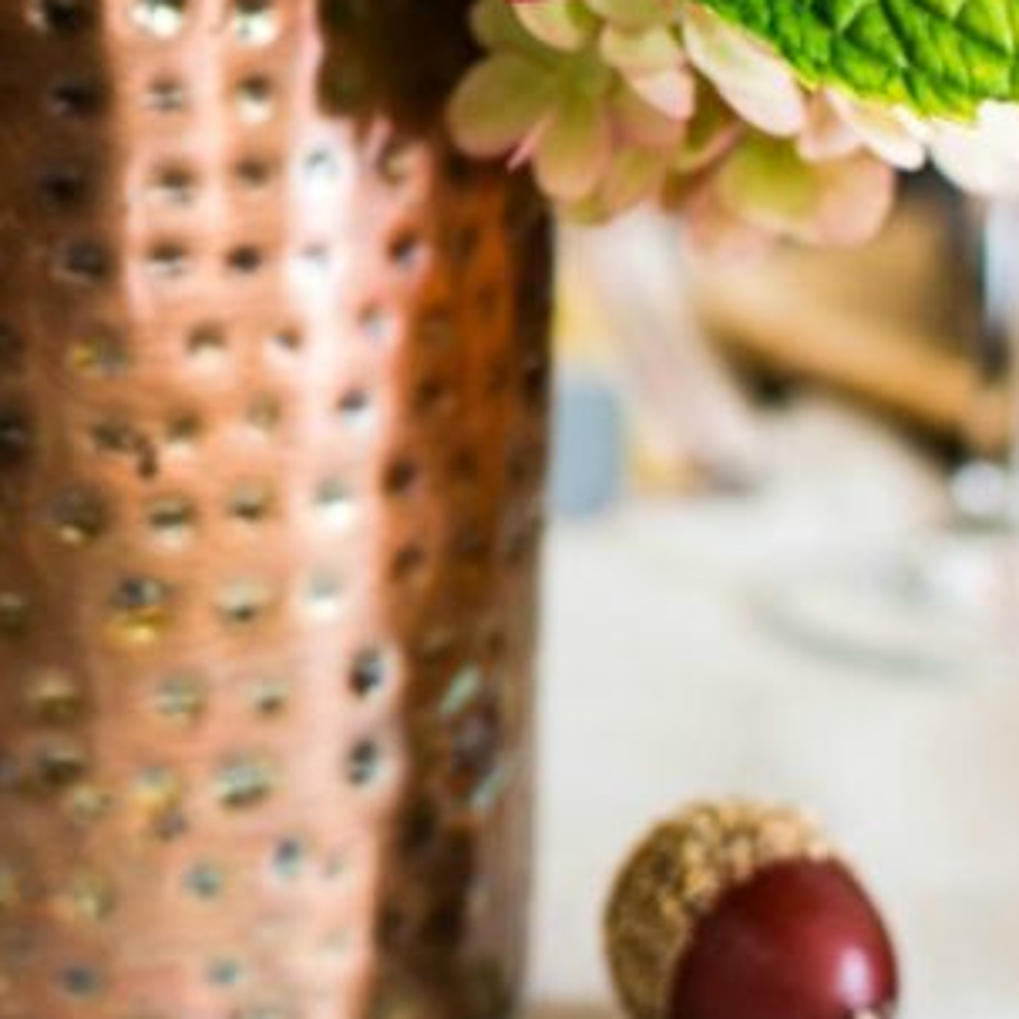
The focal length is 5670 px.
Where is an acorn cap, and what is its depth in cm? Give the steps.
Pixel: (691, 889)
Endpoints: (613, 983), (765, 802)
Apparent size = sqrt((765 - 613)**2 + (983 - 802)**2) = 236 px
Real size ~ 2.8 cm
Depth = focal length * real size / apparent size = 5670 * 2.8 / 236 = 67.3 cm
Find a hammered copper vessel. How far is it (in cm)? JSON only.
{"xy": [28, 543], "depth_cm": 64.0}
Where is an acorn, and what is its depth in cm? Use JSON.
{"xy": [751, 946], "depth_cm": 65.7}
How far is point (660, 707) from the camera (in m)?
0.807
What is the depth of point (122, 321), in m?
0.640
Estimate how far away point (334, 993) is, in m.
0.660
